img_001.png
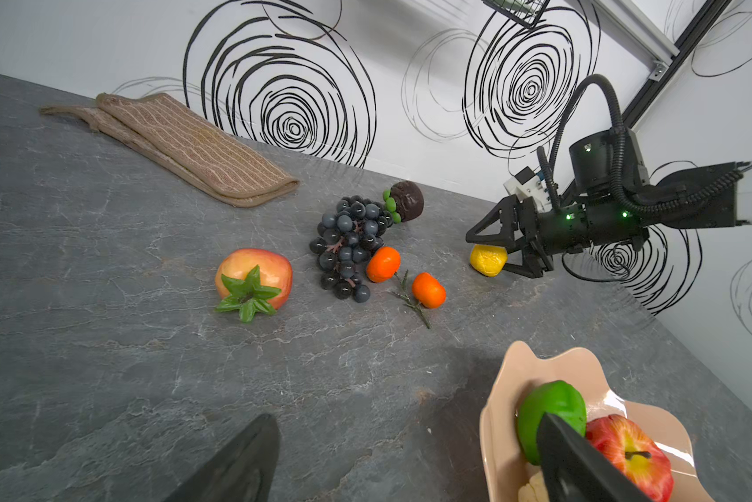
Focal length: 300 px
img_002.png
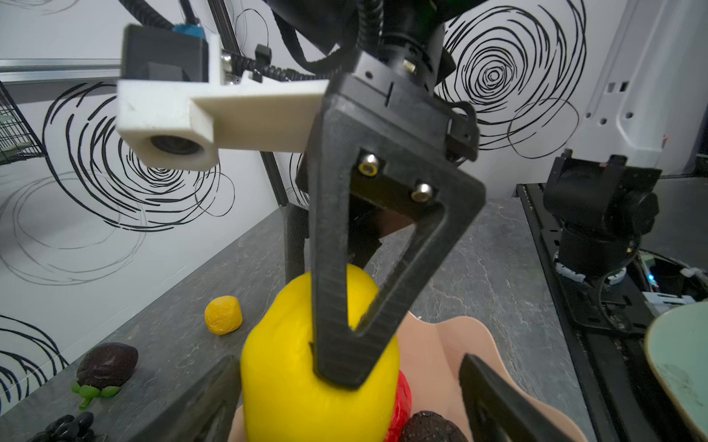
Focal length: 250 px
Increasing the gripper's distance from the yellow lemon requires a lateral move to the right.
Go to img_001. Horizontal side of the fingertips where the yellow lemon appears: right
